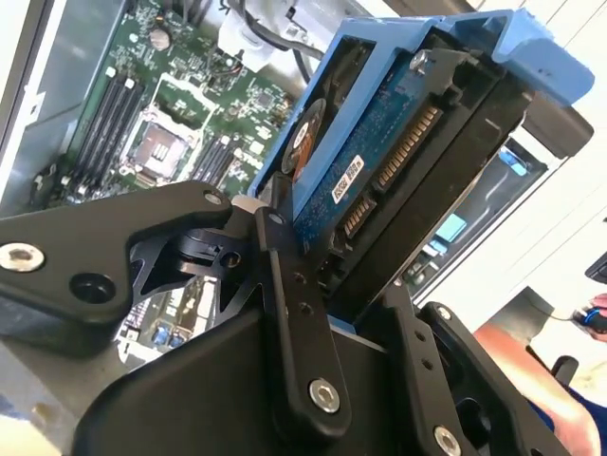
(1) The surface at (590, 362) — depth, in centimeters?
Solution: 121.0 centimeters
(2) What distance is there between the surface at (211, 375) and the surface at (444, 430), in centimeters?
Solution: 4.5 centimeters
(3) Between the surface at (590, 362) and the surface at (244, 76), how far is it, in centimeters?
Solution: 140.8 centimeters
(4) Would you say the surface at (244, 76) is behind the surface at (487, 93), depth-wise, from the camera's view?
Solution: yes
(5) I'd like the distance from the camera to the surface at (444, 430). Answer in centimeters.
Solution: 7.0 centimeters
(6) Distance of the surface at (562, 227) from the lens, in centimeters?
Solution: 58.6 centimeters
